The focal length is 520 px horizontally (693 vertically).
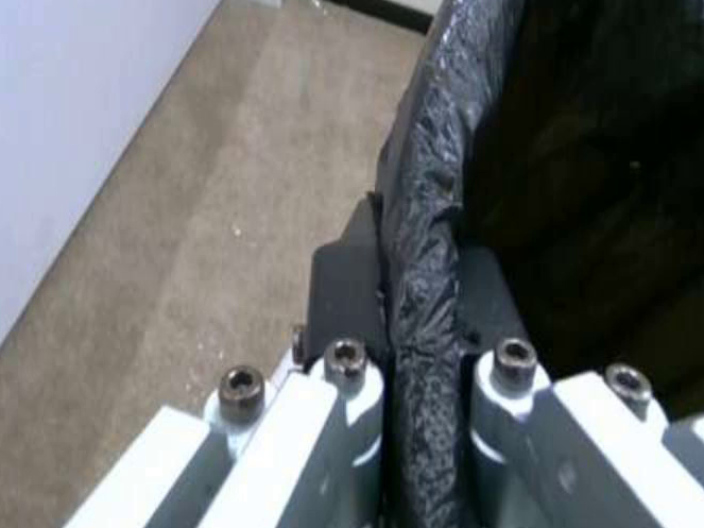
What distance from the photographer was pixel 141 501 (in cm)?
6.8

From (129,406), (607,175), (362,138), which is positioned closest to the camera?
(607,175)

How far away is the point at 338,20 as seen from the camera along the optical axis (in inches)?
52.82

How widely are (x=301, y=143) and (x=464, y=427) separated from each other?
0.920 m

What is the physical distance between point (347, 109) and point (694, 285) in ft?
3.112

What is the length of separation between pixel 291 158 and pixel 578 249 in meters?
0.796

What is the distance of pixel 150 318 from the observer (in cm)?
66.9

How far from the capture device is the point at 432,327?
9.2cm

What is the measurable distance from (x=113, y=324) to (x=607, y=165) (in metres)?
0.622

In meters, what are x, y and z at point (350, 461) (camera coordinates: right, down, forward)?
(0.000, 0.025, 0.088)

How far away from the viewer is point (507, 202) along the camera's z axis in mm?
172

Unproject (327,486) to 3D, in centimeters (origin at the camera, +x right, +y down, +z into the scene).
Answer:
(-0.4, 2.6, 8.1)

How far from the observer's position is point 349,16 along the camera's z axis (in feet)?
4.516

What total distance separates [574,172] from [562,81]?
0.031 m

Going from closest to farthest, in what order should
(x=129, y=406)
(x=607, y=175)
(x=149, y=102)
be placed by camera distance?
(x=607, y=175), (x=129, y=406), (x=149, y=102)

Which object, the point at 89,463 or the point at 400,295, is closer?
the point at 400,295

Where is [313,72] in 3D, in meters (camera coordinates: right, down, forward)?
(-0.086, -0.323, 1.151)

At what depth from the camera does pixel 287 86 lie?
1087mm

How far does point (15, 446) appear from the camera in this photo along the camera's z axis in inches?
21.15

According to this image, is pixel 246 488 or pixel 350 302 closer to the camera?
pixel 246 488

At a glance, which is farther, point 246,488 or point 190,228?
point 190,228

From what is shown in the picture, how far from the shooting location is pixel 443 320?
93 millimetres

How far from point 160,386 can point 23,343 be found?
16.3cm
